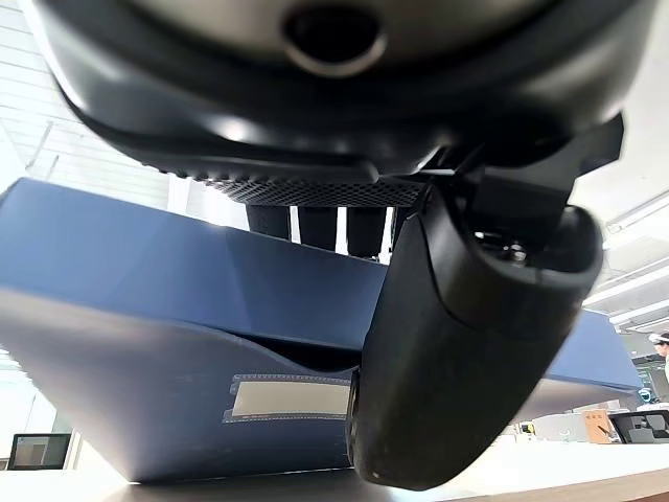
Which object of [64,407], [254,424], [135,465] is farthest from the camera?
[135,465]

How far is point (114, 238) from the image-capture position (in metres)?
0.099

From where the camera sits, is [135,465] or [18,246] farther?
[135,465]

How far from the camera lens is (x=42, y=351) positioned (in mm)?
102

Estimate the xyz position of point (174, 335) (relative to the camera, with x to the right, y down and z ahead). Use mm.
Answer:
(-53, 21, 97)

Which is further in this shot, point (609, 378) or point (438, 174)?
point (609, 378)

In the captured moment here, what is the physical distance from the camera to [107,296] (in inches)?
3.60

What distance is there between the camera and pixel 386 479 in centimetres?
8.5

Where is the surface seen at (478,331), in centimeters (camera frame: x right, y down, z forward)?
(2.2, 1.1, 5.5)

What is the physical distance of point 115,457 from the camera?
0.193 meters

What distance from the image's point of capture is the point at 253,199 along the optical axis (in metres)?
0.095

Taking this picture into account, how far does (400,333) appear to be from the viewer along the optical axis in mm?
67

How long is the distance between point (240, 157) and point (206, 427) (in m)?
0.148

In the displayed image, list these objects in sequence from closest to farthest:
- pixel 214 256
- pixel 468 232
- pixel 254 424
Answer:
pixel 468 232 → pixel 214 256 → pixel 254 424

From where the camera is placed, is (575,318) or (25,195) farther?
(25,195)

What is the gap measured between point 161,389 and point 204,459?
0.377 ft

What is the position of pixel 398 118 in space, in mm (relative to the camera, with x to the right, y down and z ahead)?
(8, -23, 52)

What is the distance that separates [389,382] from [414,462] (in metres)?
0.024

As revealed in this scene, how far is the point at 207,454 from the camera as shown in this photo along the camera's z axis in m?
0.198

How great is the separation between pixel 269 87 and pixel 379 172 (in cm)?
2.5

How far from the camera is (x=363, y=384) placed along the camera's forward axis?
86 mm

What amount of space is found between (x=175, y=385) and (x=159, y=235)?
58 millimetres

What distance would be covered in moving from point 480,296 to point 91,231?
0.109m
